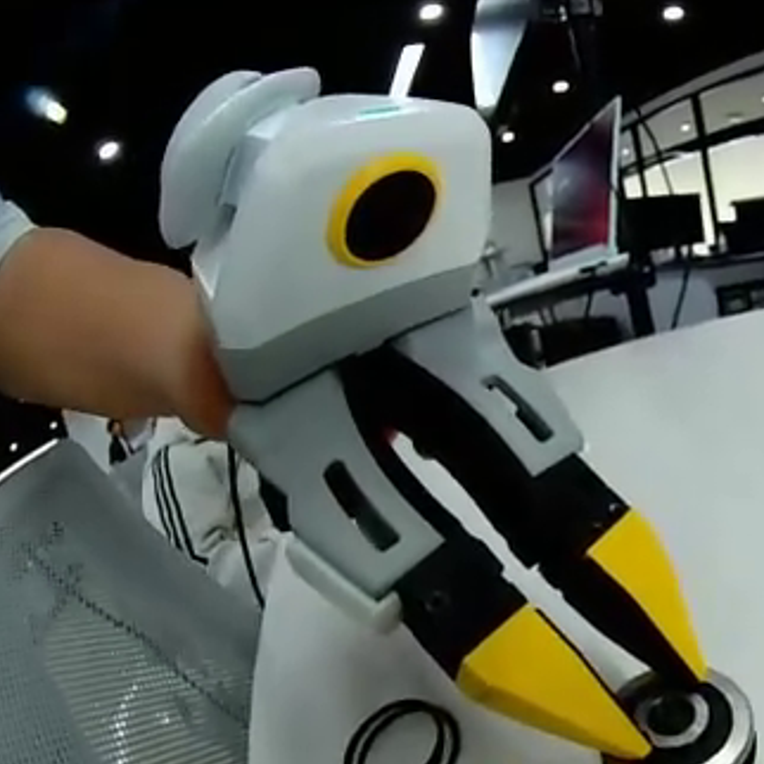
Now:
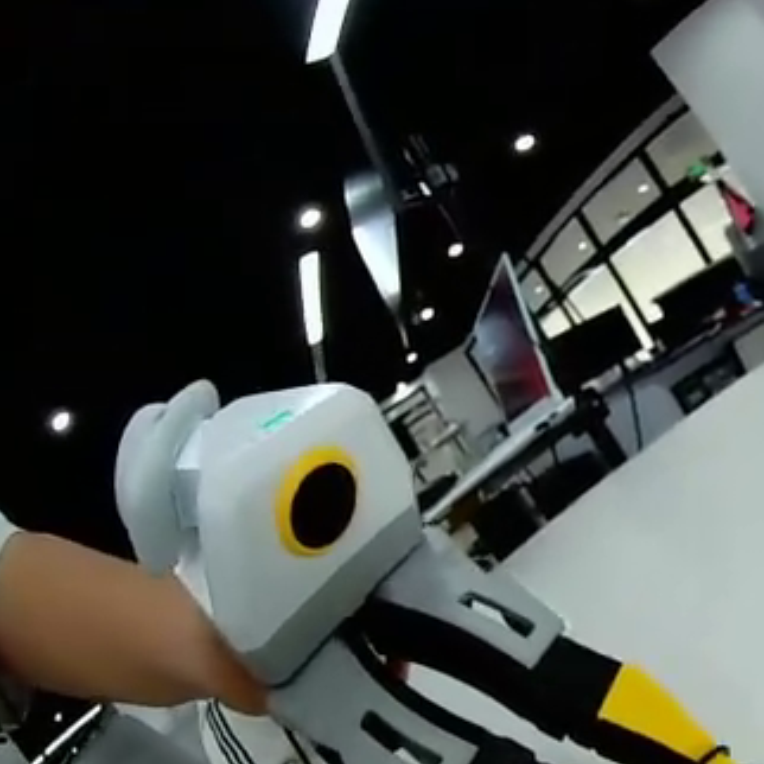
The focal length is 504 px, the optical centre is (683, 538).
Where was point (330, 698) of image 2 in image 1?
[302, 435]
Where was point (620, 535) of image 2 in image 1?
[634, 396]
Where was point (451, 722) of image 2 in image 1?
[425, 503]
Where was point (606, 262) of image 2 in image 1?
[702, 150]
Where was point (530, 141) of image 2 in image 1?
[679, 13]
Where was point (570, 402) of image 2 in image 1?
[624, 258]
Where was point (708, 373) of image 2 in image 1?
[757, 289]
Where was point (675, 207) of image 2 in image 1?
out of view
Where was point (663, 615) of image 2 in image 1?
[660, 485]
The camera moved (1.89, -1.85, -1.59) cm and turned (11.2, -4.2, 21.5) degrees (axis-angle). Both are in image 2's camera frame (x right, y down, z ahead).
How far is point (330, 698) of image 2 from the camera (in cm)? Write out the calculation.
Match in image 1: (302, 435)
Lens distortion: too large to triangulate
Depth ≈ 10.8 cm
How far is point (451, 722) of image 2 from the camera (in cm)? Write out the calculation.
Match in image 1: (425, 503)
Lens distortion: too large to triangulate
Depth ≈ 12.1 cm
